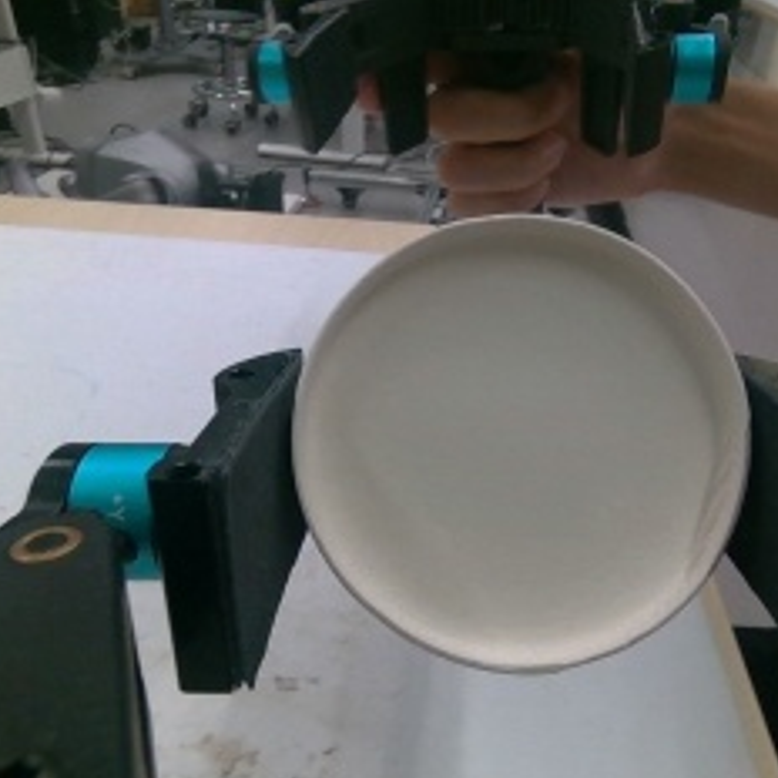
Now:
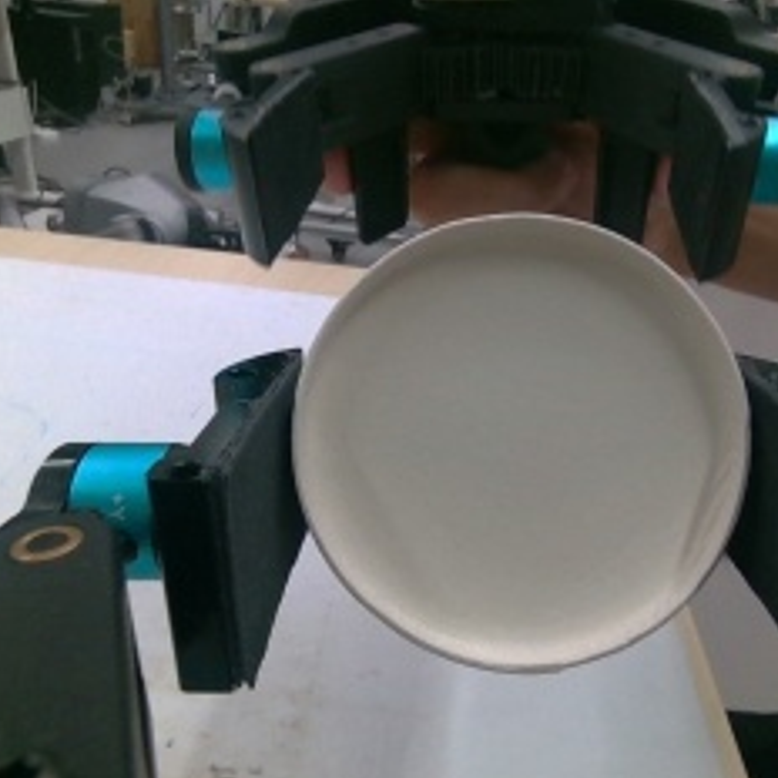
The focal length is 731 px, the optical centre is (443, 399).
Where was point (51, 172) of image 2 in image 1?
[58, 132]
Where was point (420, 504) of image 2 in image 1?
moved
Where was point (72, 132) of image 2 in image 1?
[74, 89]
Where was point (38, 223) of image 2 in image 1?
[51, 185]
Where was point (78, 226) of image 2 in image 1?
[91, 187]
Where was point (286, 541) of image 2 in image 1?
on the gripper
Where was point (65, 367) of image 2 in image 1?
[105, 331]
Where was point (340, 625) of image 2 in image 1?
hidden
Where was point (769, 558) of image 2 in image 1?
on the gripper
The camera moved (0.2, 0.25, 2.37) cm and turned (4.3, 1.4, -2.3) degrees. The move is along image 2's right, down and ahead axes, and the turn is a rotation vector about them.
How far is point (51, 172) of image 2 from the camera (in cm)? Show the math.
Match in image 1: (58, 132)
Lens distortion: small
Without the rotation = (58, 132) rotated by (-4.3, -1.4, 2.3) degrees = (55, 174)
Parallax in x = 55 - 51 = 4 px, too small to triangulate
Depth by eye: about 275.5 cm
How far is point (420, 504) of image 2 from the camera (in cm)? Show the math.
Match in image 1: it moved, so can't triangulate
Depth by eye: about 8.6 cm
